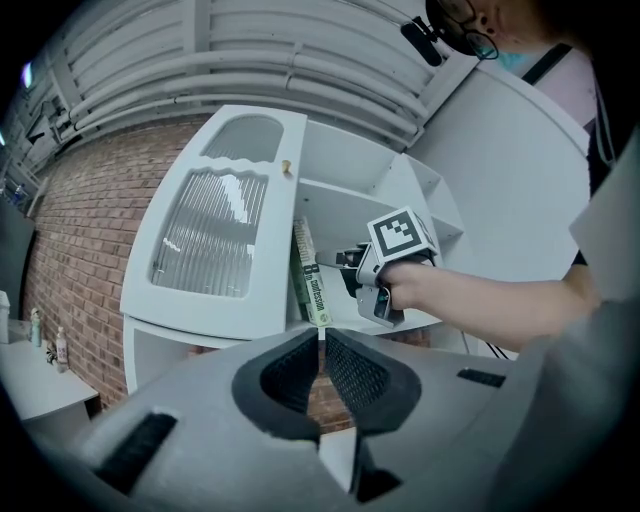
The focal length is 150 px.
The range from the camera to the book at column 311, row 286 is 30.6 centimeters.
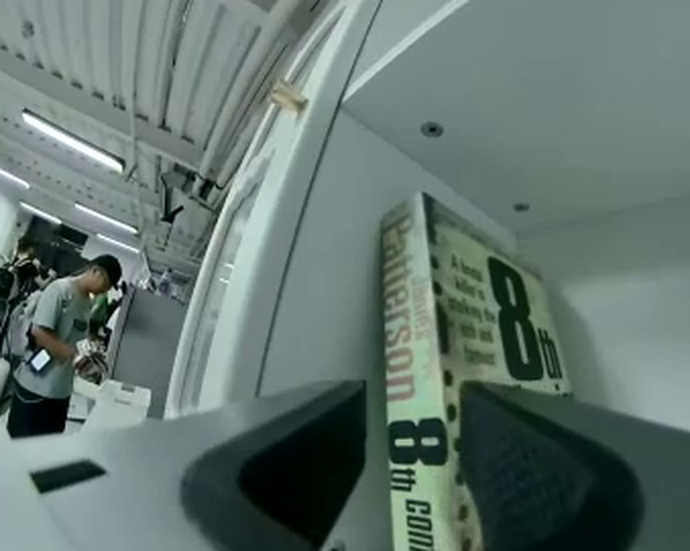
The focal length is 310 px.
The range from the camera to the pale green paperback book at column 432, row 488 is 11.1 centimeters.
